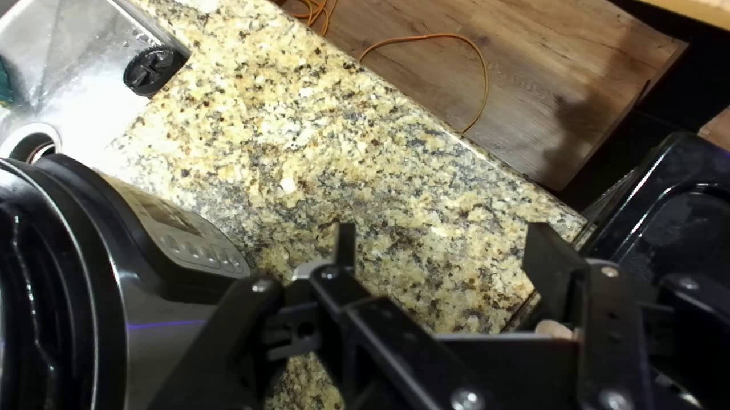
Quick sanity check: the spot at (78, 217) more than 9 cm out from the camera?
yes
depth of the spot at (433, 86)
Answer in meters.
approx. 1.337 m
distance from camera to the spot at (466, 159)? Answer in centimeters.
approx. 35.2 cm
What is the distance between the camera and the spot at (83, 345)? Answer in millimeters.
approx. 163 mm
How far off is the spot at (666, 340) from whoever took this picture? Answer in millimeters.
approx. 115 mm
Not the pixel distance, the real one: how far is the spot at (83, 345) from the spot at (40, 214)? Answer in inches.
approx. 2.5 in
